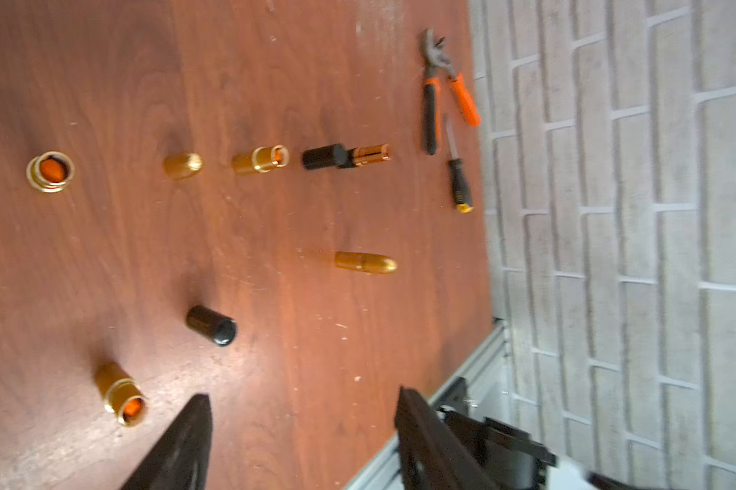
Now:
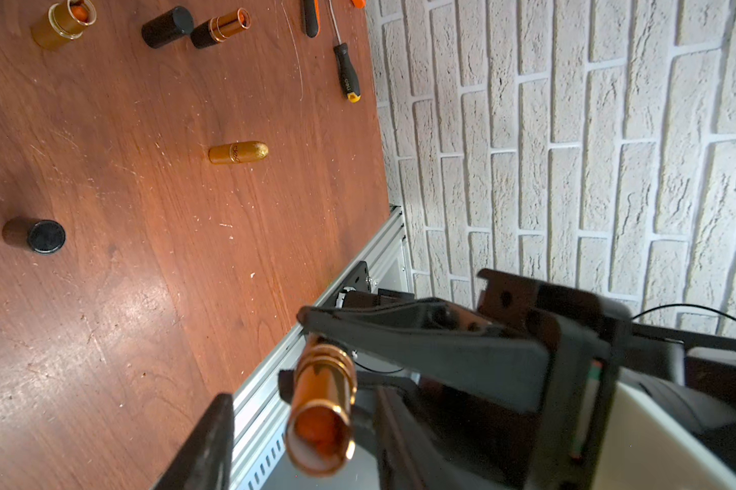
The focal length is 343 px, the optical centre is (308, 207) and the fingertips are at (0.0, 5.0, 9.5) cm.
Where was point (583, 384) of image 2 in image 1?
out of view
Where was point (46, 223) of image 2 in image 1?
[227, 320]
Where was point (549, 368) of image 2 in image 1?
out of view
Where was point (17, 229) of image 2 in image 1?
[199, 318]
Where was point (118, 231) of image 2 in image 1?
[260, 323]
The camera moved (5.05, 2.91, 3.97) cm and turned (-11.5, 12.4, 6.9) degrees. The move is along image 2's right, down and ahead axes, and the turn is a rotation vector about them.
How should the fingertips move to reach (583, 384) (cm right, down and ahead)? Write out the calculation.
Same point in image 1: out of view, so can't triangulate
Estimated depth ≈ 11.8 cm
Right of the camera ≈ 9.5 cm
Down from the camera ≈ 5.7 cm
From the fingertips = (right, down, depth) - fingertips = (9.5, 5.7, 11.8) - (0.0, 5.0, 9.5) = (9.5, 0.7, 2.3) cm
Between the fingers? no
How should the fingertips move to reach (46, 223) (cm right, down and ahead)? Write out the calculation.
Same point in image 1: (227, 320)
Lens distortion: small
With the camera's turn undone = (227, 320) rotated by (11.5, -12.4, -6.9) degrees = (160, 266)
Shift in x = 160 - 46 = 114 px
Pixels from centre = 160 - 308 = -148 px
Depth = (focal length × move right - pixels from centre × move ahead) / shift = (343 × 5.05 - (-148) × 3.97) / 114 = (1732.15 - (-587.56)) / 114 = 2319.71 / 114 = 20.3 cm
Right of the camera = (x - centre x) × depth / focal length = (46 - 308) × 20.3 / 343 = -15.5 cm
Down from the camera = (y - centre y) × depth / focal length = (223 - 207) × 20.3 / 343 = 0.9 cm
From the fingertips = (right, down, depth) - fingertips = (-15.5, 0.9, 20.3) - (0.0, 5.0, 9.5) = (-15.5, -4.1, 10.8) cm
Between the fingers? no
